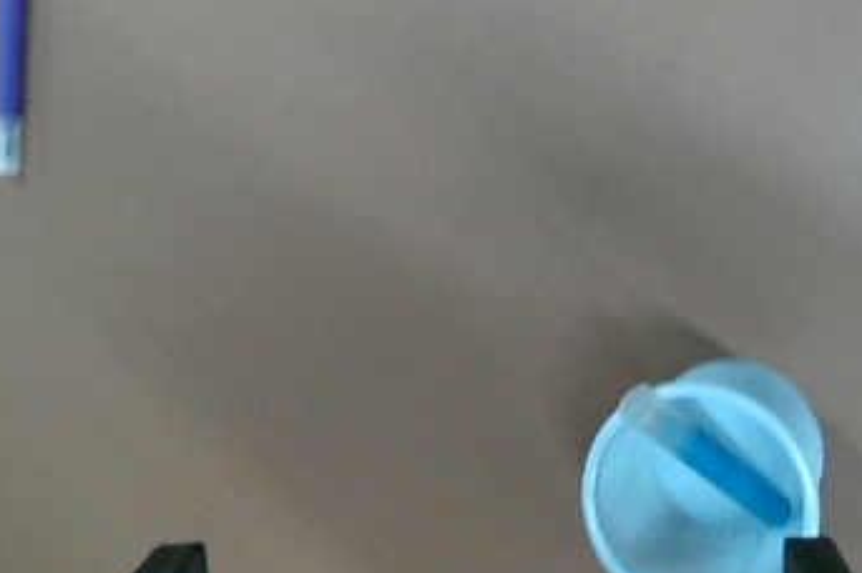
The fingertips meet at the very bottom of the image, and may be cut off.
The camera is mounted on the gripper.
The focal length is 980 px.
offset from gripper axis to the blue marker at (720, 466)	78 millimeters right; 76 millimeters down
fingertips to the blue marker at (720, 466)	251 millimeters
